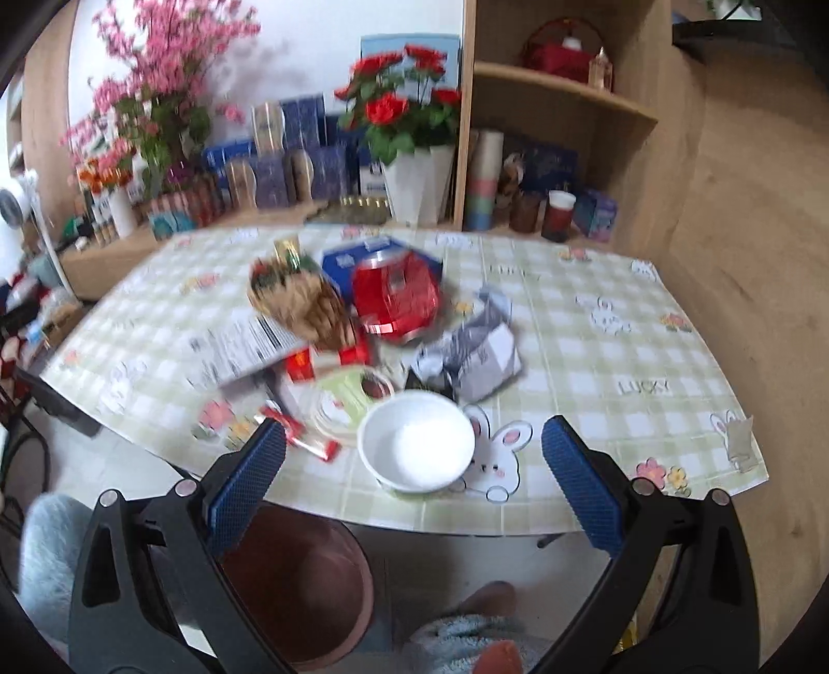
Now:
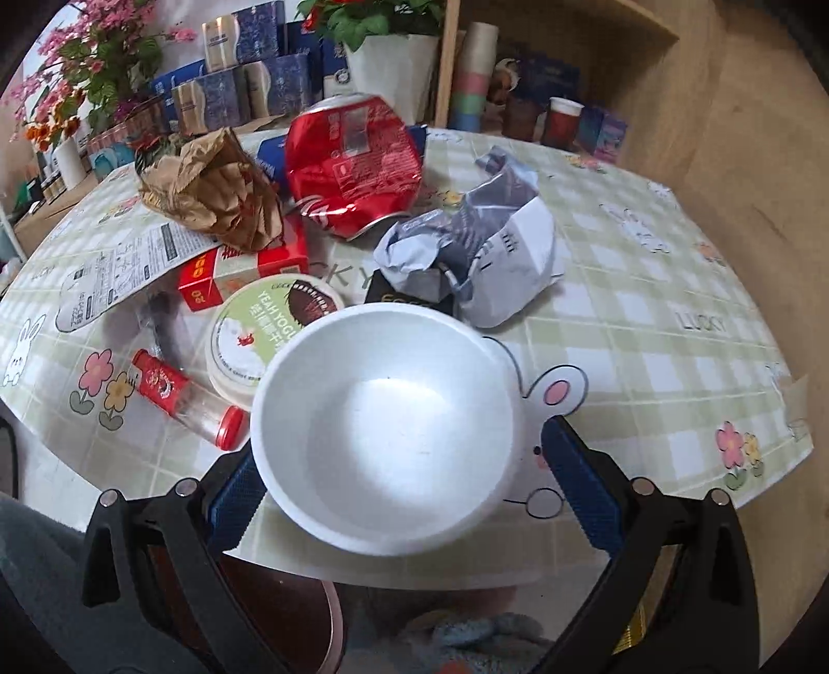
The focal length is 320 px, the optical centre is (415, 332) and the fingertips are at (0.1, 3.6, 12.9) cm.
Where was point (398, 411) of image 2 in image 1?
[420, 442]
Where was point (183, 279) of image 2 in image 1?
[289, 363]
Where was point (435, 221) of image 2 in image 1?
[442, 347]
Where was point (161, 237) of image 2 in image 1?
[261, 328]
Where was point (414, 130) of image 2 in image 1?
[434, 264]
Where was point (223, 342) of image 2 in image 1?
[325, 405]
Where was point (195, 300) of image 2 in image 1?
[296, 376]
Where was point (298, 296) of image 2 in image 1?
[366, 381]
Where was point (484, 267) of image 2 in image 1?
[467, 371]
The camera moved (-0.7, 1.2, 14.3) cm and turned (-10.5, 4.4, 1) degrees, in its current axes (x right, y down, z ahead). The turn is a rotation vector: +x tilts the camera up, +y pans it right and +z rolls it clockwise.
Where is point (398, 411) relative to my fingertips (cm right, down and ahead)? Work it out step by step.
In image 1: (420, 442)
Lens distortion: too large to triangulate
Estimated depth: about 12.7 cm
Right of the camera = (x - centre x) * depth / focal length = (398 - 415) * 12.7 / 320 = -0.7 cm
Down from the camera = (y - centre y) * depth / focal length = (411 - 332) * 12.7 / 320 = 3.1 cm
Offset = (right, down, depth) - fingertips = (-0.7, 3.1, 12.7) - (0.1, 3.6, 12.9) = (-0.8, -0.5, -0.2) cm
Would closing now pinch that exact spot? yes
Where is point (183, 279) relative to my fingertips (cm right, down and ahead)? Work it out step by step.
In image 1: (289, 363)
Lens distortion: too large to triangulate
Estimated depth: about 16.3 cm
Right of the camera: about -14.8 cm
Down from the camera: about -3.4 cm
Offset = (right, down, depth) - fingertips = (-14.8, -3.4, 16.3) - (0.1, 3.6, 12.9) = (-14.9, -7.0, 3.4) cm
Would closing now pinch that exact spot? no
